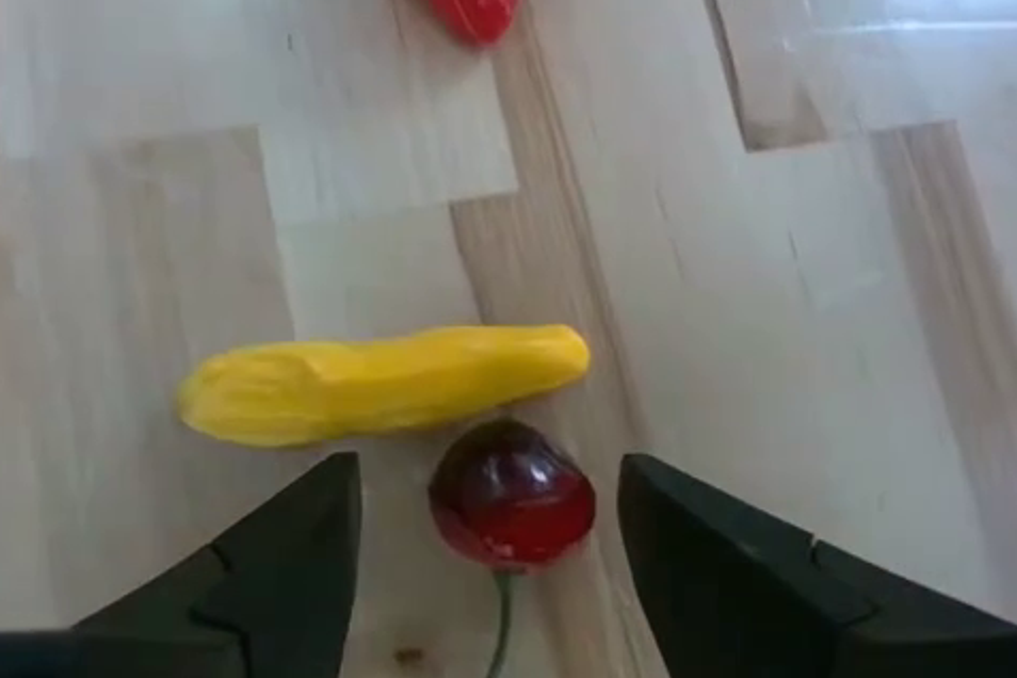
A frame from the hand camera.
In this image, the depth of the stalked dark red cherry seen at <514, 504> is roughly 101 mm.
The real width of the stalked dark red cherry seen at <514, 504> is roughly 23 mm.
